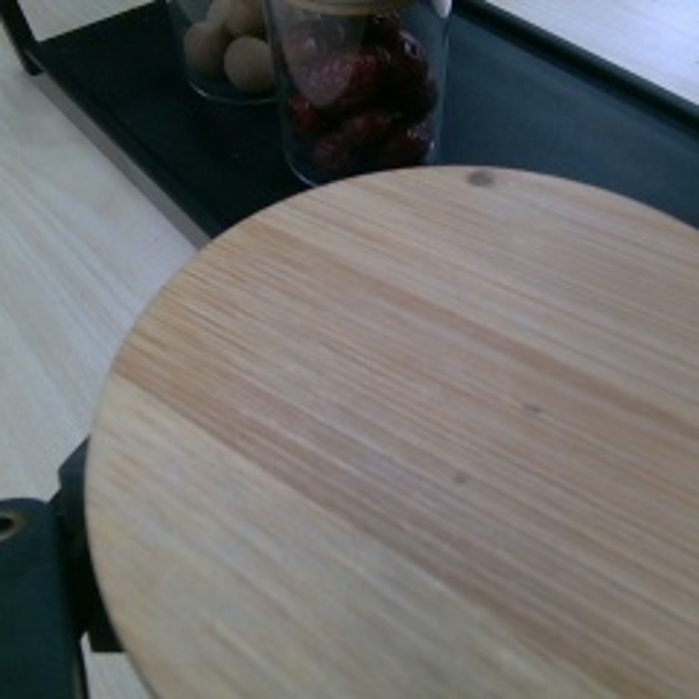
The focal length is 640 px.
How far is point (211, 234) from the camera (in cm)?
23.2
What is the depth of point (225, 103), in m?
0.287
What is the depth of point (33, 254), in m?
0.242
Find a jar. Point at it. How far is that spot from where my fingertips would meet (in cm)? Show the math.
Where the fingertips would meet: pixel (427, 385), depth: about 11.2 cm
Jar: pixel (359, 50), depth: about 20.5 cm
Ahead = object depth - fingertip depth = 20.5 - 11.2 = 9.3 cm
Right of the fingertips: about -1.5 cm
Down from the fingertips: about -10.3 cm
Straight-line distance = sqrt(ahead^2 + right^2 + down^2) = sqrt(9.3^2 + (-1.5)^2 + (-10.3)^2) = 14.0 cm
